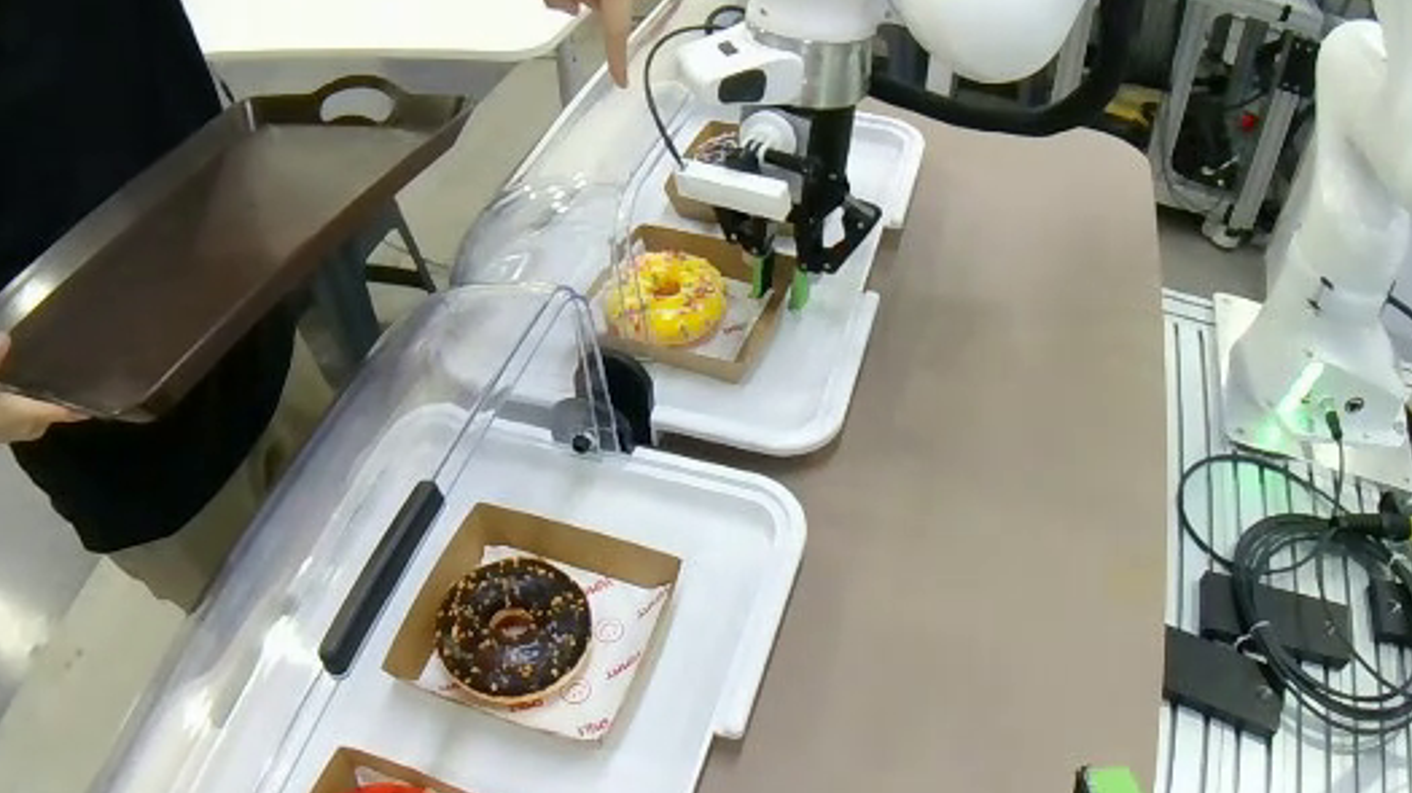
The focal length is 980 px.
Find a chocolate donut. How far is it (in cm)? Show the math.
Pixel: (515, 622)
Edge pixels: (437, 630), (590, 630)
Size in the image = 590 - 437 = 153 px
True size ≈ 9.0 cm
Depth = focal length · true size / size in the image = 980 · 9.0 / 153 = 57.6 cm
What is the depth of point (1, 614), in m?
1.559
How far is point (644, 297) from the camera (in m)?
0.722
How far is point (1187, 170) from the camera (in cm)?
226.1
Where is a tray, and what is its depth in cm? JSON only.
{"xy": [281, 176], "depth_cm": 54.3}
